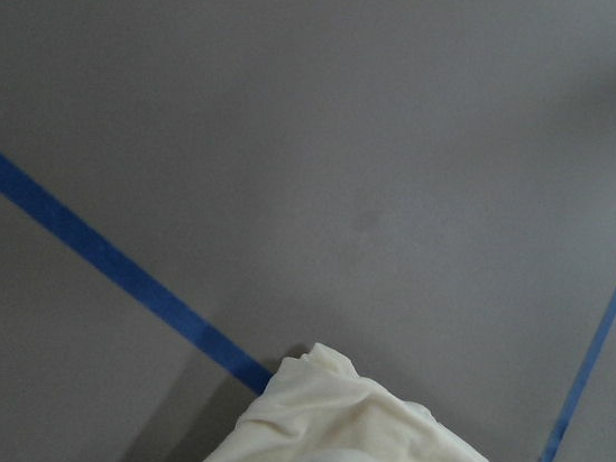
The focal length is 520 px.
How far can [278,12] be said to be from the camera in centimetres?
22.9

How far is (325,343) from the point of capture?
223mm

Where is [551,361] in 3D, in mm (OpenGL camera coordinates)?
(138, -74, -291)

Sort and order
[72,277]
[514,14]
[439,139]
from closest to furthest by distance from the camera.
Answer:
[72,277] < [439,139] < [514,14]

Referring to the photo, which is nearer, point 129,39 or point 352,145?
point 129,39

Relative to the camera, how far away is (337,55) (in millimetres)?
242

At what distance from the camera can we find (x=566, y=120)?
314mm

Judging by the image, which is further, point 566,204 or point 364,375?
point 566,204

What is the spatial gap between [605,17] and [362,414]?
0.311 metres

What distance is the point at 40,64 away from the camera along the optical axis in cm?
18.5

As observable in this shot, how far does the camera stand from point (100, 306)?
0.187 m

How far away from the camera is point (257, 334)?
0.213 meters

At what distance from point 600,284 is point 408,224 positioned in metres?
0.153

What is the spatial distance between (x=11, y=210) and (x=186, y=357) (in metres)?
0.079

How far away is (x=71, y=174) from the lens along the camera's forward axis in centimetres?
18.6

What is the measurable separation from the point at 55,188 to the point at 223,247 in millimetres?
63

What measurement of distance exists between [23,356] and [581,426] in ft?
0.966

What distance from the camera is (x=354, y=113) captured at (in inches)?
9.60

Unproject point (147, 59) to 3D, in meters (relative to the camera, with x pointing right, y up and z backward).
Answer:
(-0.061, 0.065, -0.202)

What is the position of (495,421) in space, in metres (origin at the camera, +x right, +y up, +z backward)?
(0.098, -0.099, -0.268)

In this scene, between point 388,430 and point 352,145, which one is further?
point 352,145

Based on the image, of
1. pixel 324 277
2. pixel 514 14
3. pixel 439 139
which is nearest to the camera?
pixel 324 277

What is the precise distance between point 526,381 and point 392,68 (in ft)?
0.596
